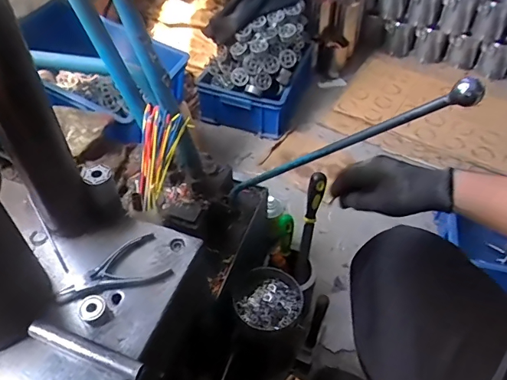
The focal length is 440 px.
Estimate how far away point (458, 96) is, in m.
0.561
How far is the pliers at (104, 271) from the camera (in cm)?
55.0
